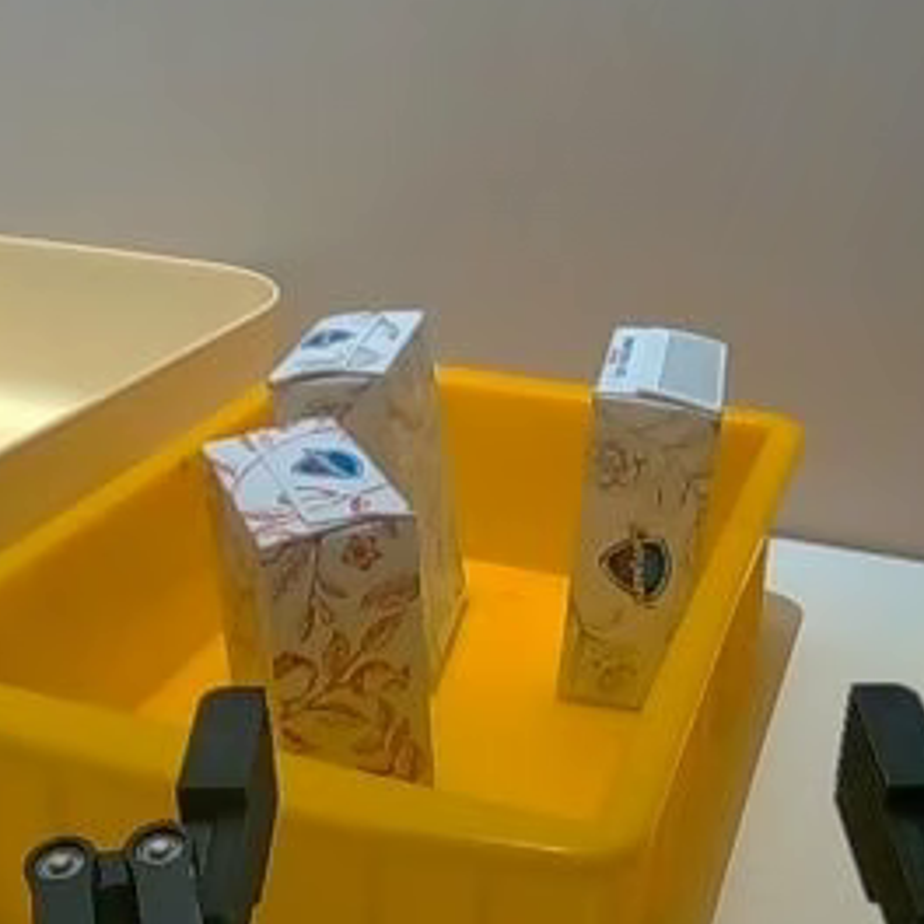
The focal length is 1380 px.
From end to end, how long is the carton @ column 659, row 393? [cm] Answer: Roughly 11.1 centimeters.
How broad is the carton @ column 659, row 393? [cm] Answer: Roughly 3.3 centimeters.
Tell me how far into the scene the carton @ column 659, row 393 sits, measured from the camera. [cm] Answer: Roughly 37.1 centimeters.
